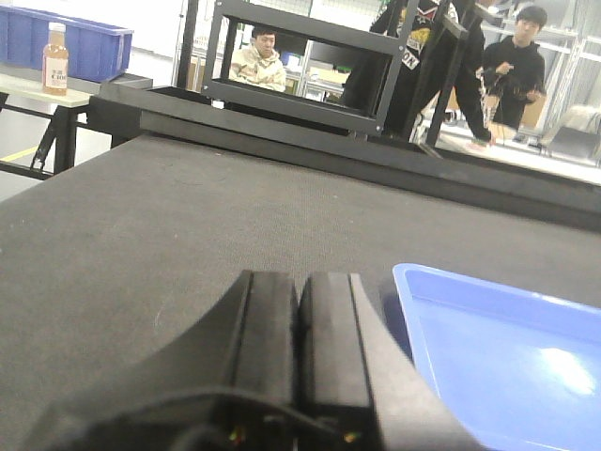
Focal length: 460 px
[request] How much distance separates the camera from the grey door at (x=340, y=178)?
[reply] I can't see the grey door here.
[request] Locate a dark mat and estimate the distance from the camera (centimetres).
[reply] (x=140, y=245), 51 cm
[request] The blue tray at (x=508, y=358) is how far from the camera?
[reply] Approx. 45 cm.
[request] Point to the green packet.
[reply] This photo doesn't show any green packet.
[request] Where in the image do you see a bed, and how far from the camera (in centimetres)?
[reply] I'd need a view that shows the bed, and this one doesn't.
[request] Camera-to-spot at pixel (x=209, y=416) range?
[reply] Approx. 6 cm.
